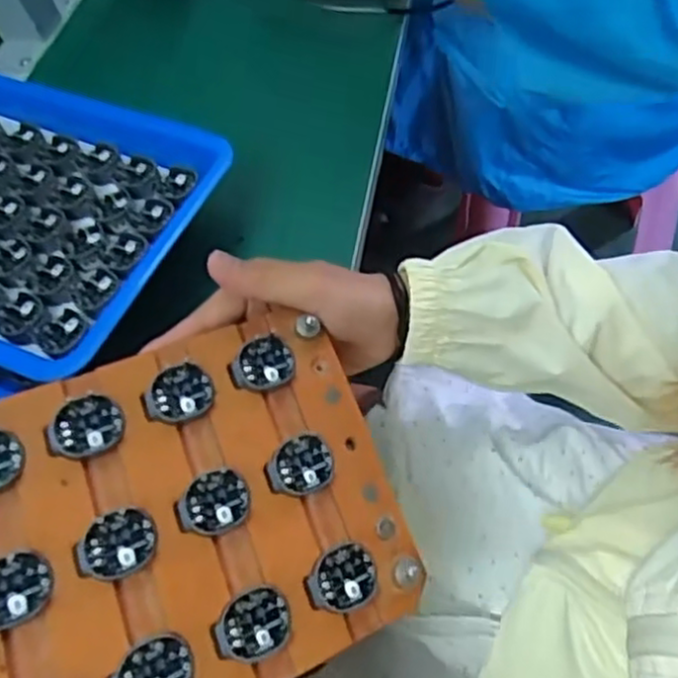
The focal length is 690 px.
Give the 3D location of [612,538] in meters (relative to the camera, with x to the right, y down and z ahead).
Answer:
(0.151, 0.107, 0.389)

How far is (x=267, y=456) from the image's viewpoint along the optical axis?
0.332 metres

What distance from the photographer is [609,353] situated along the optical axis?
369 mm

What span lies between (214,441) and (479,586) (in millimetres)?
215

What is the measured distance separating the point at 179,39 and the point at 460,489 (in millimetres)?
459

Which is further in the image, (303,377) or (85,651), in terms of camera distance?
(303,377)

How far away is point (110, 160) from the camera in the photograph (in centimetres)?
44.0

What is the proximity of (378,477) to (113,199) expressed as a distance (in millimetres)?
235

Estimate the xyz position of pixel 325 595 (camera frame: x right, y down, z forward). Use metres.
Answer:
(-0.004, 0.106, 0.318)

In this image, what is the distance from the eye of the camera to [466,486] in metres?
0.449

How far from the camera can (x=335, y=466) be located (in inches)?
13.23

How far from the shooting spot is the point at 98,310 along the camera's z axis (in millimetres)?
389

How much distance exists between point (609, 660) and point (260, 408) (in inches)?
8.37

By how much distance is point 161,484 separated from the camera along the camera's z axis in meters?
0.320

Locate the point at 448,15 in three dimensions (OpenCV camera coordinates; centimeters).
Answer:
(10.4, -31.0, 61.2)

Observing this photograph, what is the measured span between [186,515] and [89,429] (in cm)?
5.6

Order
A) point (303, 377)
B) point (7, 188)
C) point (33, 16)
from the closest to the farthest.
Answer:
1. point (303, 377)
2. point (7, 188)
3. point (33, 16)

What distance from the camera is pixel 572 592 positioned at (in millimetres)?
387

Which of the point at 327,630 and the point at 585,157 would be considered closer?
the point at 327,630

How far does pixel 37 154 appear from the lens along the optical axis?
45.0 centimetres

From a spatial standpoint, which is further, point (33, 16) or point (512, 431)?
point (33, 16)

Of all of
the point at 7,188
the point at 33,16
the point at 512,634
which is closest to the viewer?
the point at 512,634

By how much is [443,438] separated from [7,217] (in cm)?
30.5
